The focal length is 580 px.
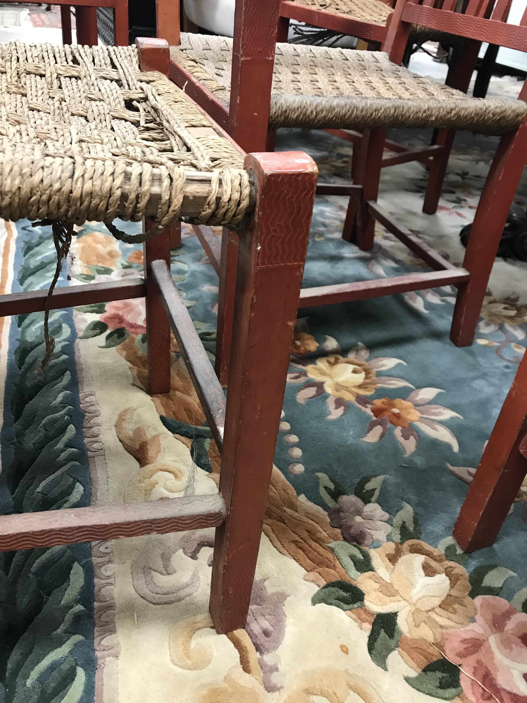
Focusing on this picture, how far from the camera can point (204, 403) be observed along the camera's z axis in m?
0.64

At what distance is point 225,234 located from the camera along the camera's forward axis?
2.86 feet

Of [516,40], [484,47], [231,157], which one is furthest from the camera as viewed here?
[484,47]

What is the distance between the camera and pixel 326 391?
999 millimetres

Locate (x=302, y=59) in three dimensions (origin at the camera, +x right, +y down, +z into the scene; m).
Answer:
(0.07, -0.51, 1.03)

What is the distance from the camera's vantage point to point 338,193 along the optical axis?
4.43 feet

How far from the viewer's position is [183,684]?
583 mm

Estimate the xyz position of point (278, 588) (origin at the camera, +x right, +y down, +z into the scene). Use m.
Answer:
(0.02, 0.28, 0.68)

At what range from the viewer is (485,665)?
0.63m

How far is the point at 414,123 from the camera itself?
0.88 m

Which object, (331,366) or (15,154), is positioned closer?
(15,154)

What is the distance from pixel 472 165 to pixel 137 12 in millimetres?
1301

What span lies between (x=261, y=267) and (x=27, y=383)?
0.63m

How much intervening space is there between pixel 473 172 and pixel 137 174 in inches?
73.0

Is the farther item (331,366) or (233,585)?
(331,366)

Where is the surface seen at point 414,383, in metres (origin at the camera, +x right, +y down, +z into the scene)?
(0.27, 0.06, 1.04)

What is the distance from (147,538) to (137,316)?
0.52m

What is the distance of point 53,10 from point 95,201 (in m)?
4.30

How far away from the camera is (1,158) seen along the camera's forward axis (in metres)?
0.38

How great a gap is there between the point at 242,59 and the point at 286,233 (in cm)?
38

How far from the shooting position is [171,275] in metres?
0.97

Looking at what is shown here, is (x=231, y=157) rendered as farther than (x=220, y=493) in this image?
No

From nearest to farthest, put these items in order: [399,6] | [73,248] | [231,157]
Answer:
[231,157] < [399,6] < [73,248]
